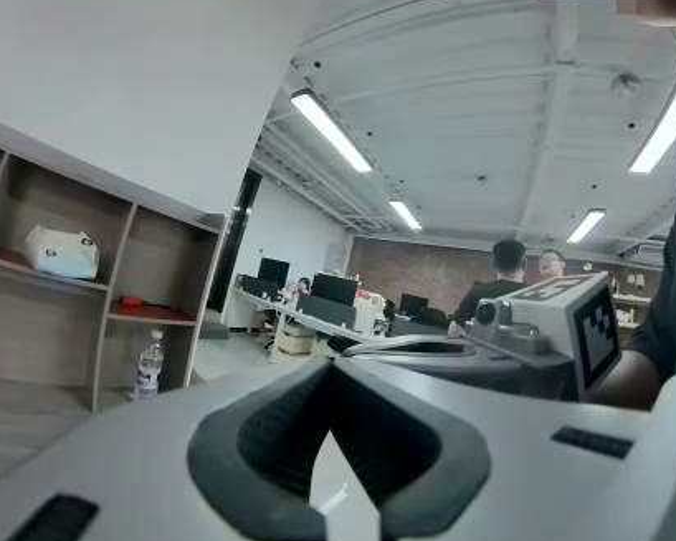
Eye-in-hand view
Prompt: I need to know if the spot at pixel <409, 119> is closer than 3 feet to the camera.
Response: No.

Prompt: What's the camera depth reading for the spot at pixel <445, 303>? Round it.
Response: 16 feet from the camera.

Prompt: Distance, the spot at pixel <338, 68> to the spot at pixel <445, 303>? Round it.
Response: That's roughly 15 feet.

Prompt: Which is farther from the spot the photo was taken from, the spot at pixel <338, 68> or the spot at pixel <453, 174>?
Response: The spot at pixel <453, 174> lies farther out.

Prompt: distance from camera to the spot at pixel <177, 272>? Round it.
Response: 2 feet from the camera.

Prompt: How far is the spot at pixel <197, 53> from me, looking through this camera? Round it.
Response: 2 feet from the camera.

